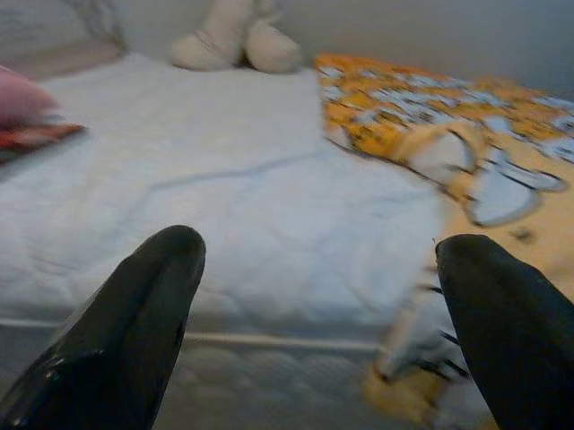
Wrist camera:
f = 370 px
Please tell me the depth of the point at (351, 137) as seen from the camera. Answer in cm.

roughly 68.5 cm

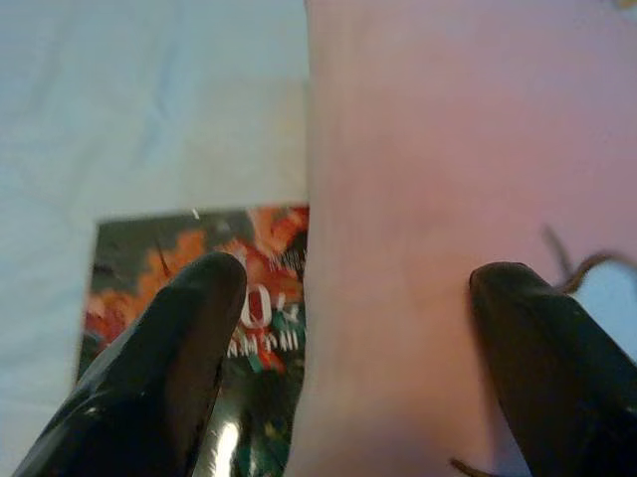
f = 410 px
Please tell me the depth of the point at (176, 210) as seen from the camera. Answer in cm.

roughly 29.0 cm

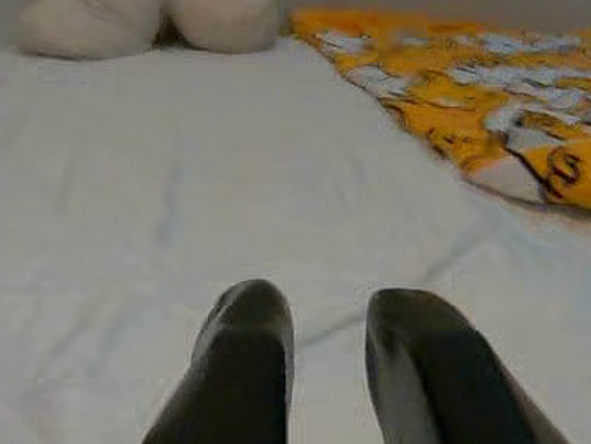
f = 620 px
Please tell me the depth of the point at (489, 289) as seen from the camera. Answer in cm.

roughly 43.0 cm

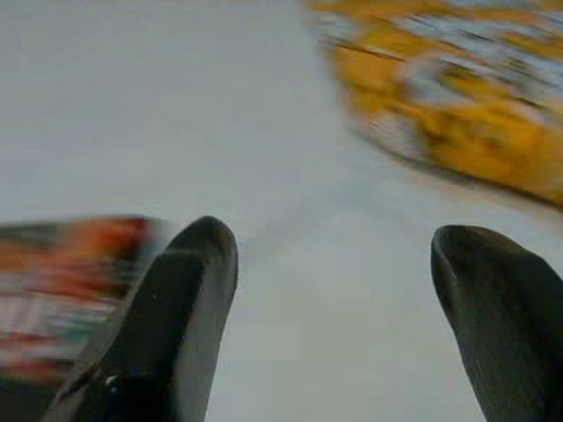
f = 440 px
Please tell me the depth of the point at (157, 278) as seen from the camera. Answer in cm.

roughly 7.3 cm

